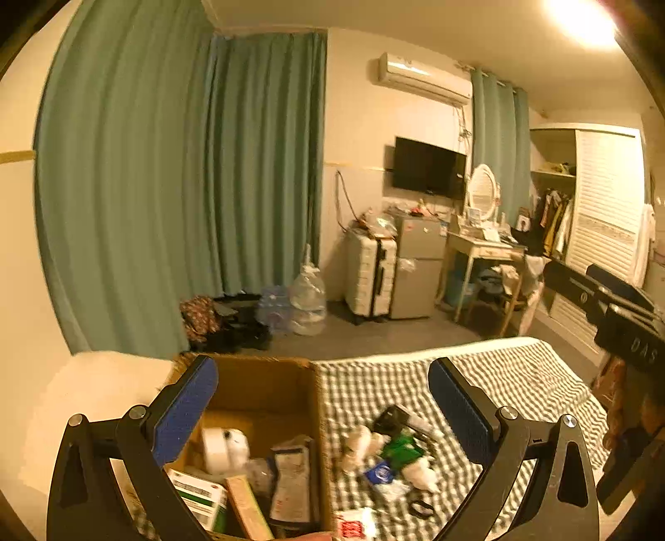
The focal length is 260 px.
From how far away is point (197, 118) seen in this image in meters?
1.385

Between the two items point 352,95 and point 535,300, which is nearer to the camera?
point 535,300

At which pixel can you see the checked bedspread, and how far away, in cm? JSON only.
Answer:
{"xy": [499, 375], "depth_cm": 50.7}

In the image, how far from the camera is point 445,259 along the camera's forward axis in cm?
206.5

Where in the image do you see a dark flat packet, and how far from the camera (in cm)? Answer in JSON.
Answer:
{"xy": [293, 485], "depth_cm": 24.0}

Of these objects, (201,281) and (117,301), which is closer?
(117,301)

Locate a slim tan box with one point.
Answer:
(247, 514)

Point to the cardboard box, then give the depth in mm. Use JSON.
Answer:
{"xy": [266, 400], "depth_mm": 411}

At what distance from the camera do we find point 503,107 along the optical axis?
1593 millimetres

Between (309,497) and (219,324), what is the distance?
156.5 centimetres

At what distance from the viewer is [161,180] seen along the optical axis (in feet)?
3.522

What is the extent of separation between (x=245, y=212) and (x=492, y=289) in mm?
1949

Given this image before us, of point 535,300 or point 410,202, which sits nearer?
point 535,300

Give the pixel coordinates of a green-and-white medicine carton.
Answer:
(200,500)

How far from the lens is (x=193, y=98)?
48.75 inches

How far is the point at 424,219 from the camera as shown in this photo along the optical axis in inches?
66.56

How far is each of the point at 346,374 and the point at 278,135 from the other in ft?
6.080

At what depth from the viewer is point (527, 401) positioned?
1.350 ft

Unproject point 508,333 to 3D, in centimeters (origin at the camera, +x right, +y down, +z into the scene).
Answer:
(146.9, 38.3, 160.7)

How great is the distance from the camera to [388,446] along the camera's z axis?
34.7cm

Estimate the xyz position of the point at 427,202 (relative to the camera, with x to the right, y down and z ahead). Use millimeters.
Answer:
(897, -702, 1973)

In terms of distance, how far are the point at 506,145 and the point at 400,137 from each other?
1.220 metres
